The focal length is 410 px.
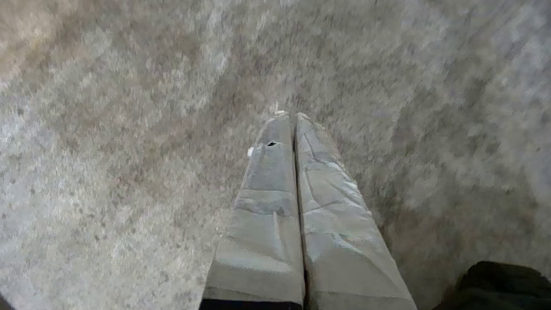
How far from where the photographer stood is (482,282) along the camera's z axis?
1.757ft

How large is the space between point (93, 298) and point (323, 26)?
0.493 metres

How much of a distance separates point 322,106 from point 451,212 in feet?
0.772

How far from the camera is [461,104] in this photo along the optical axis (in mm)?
586

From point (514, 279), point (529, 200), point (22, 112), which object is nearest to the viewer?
point (514, 279)

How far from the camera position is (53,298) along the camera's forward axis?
1.803ft

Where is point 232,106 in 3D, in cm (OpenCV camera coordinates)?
(-6.0, -6.7, 56.3)

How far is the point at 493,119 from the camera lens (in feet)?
1.936

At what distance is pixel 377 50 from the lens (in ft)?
1.890

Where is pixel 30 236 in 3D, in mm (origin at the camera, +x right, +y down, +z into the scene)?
(-340, 113, 546)

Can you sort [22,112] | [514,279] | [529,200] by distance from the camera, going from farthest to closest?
[529,200] → [22,112] → [514,279]

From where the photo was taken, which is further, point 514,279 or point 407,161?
point 407,161

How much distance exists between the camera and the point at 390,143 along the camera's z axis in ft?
1.905

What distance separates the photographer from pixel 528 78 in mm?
592

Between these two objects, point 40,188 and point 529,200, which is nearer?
point 40,188

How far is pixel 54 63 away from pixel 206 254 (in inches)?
13.31

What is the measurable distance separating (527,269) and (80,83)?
632mm

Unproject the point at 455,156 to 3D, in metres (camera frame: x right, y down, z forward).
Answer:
(0.252, 0.002, 0.588)

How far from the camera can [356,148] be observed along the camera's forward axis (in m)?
0.577

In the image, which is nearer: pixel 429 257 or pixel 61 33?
pixel 61 33

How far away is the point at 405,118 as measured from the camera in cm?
58.1

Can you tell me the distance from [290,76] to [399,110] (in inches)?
6.26

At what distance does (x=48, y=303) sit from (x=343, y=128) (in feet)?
1.561
